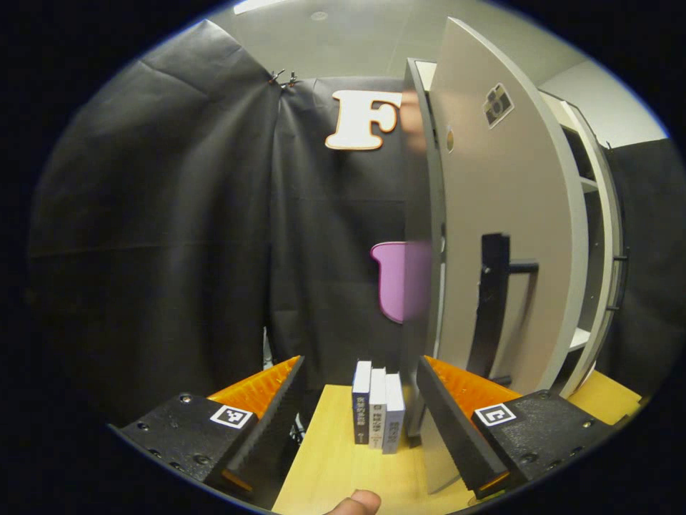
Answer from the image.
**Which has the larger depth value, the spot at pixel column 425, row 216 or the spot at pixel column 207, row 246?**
The spot at pixel column 207, row 246

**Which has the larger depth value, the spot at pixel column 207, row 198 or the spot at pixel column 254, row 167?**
The spot at pixel column 254, row 167

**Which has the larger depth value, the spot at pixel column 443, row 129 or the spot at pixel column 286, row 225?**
The spot at pixel column 286, row 225

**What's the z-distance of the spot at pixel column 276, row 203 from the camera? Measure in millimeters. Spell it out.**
Six hundred sixty-seven millimetres

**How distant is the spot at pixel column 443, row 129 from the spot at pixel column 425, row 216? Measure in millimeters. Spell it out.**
One hundred seventy millimetres

